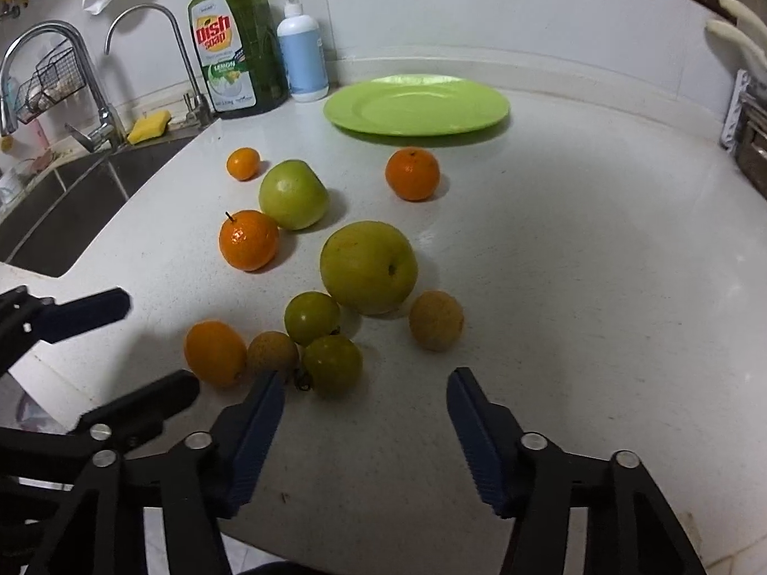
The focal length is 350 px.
1. Would the dish soap bottle at (238, 48) mostly fit inside a crop of the image's left half?
yes
2. Suppose a light puff of air blows the brown fruit at (436, 320) slightly toward the camera's right. Do the brown fruit at (436, 320) and the blue pump bottle at (302, 54) end up closer together or further apart?
further apart
3. If the robot must leave behind whichever item appears nearer the top of the photo, which of the dish soap bottle at (238, 48) or the small green fruit at (333, 363) does it take?
the small green fruit
4. An arrow drawn on the photo from the brown fruit at (436, 320) to the dish soap bottle at (238, 48) points which way horizontally, left or right?
left
5. If objects in the photo were listed from top to bottom, which of the brown fruit at (436, 320) or the dish soap bottle at (238, 48) would come later?
the brown fruit
6. Sliding a ruler held flat across the picture from its bottom edge upward, which of the blue pump bottle at (302, 54) or the small green fruit at (333, 363) does the ruler reach first?
the small green fruit
